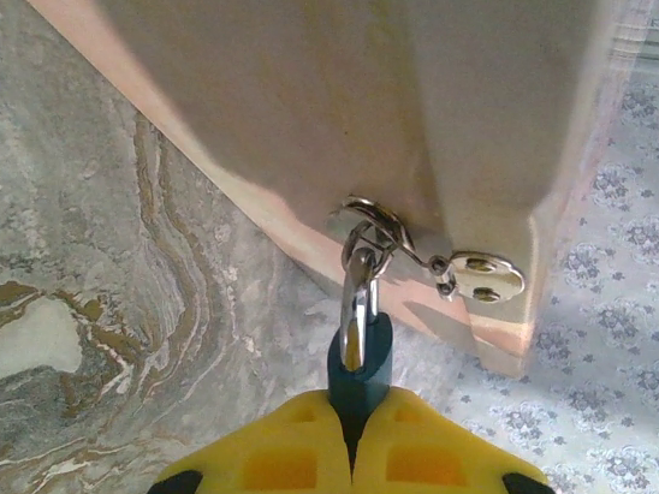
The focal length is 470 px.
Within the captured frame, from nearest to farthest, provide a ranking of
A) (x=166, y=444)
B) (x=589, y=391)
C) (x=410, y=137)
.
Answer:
(x=410, y=137), (x=166, y=444), (x=589, y=391)

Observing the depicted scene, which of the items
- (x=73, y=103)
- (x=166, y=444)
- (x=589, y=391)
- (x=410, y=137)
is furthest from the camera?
(x=589, y=391)

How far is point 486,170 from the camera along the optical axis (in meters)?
0.061

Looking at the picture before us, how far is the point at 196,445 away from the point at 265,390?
36 mm

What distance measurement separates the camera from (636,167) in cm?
61.7

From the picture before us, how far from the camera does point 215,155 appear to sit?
0.106 metres

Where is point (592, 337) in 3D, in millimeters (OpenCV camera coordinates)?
(350, 120, 615)

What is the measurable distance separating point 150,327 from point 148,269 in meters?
0.017

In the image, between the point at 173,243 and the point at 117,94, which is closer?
the point at 117,94

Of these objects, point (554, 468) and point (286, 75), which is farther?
point (554, 468)

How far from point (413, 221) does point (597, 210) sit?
25.60 inches

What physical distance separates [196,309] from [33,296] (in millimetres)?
48

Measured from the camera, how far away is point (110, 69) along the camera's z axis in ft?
0.292

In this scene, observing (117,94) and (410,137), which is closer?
(410,137)

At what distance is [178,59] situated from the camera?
2.91 inches

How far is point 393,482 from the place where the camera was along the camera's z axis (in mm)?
62

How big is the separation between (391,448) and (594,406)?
25.84 inches

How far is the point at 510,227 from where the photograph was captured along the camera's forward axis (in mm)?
72

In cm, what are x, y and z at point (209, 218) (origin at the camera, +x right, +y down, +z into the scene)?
(-3.3, -0.8, 13.0)

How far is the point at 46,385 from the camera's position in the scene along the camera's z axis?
0.338ft

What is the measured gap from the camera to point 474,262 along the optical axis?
86mm

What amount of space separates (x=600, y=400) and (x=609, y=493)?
113mm

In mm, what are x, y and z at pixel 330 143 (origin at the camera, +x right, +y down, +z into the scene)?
(0, -16, 75)
